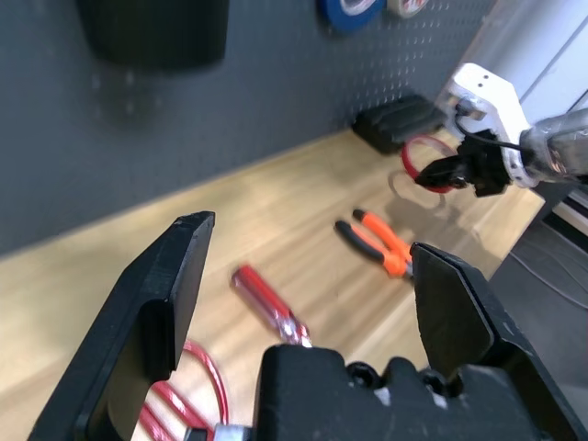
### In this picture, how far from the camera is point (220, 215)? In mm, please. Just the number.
400

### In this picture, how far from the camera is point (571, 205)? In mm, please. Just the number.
1544

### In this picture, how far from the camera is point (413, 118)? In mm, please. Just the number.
583

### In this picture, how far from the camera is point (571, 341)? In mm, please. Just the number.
1098

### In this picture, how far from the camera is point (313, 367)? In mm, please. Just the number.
62

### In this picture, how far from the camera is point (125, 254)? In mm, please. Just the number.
341

